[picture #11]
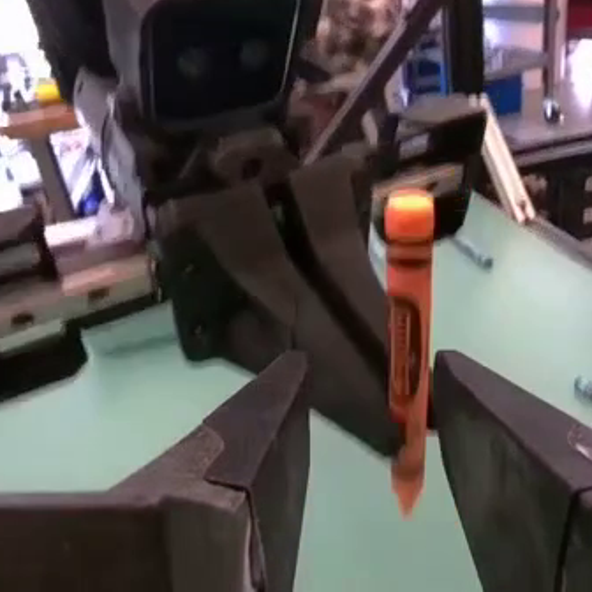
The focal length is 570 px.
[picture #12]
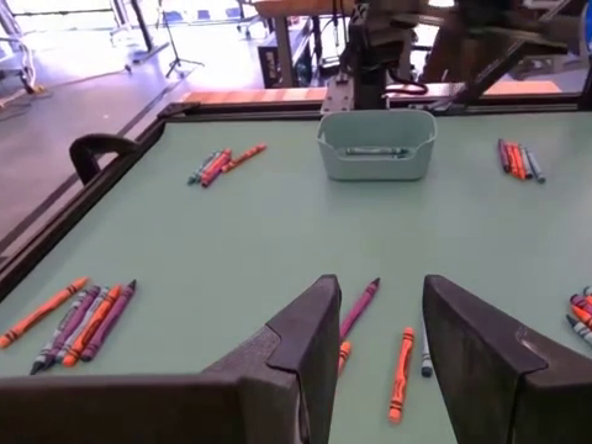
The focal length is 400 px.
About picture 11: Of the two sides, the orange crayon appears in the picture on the right.
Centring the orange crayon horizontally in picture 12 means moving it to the right.
